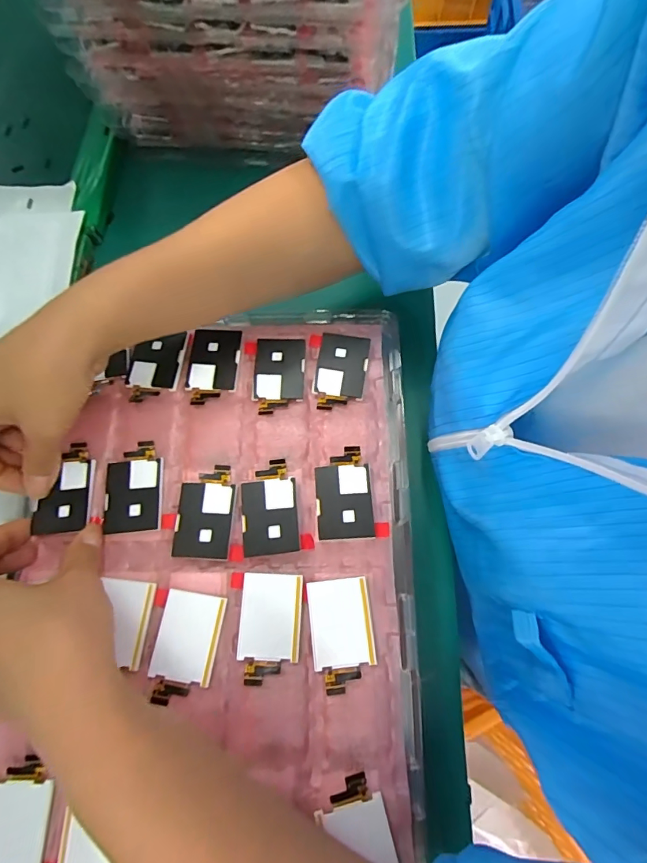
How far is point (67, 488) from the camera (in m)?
0.28
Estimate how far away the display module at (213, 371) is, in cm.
30.6
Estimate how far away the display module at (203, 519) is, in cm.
27.3
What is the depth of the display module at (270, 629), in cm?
25.1
